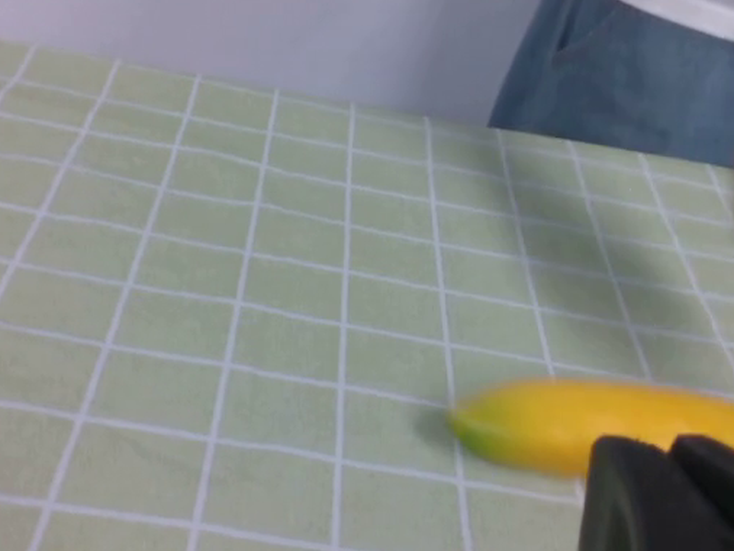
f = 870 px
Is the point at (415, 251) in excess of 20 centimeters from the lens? yes
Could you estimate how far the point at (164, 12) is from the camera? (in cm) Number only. 75.4
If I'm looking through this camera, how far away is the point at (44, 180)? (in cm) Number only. 45.4
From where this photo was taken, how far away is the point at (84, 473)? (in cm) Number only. 31.0
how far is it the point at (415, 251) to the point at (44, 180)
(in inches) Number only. 7.7
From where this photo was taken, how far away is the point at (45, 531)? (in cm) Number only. 28.9
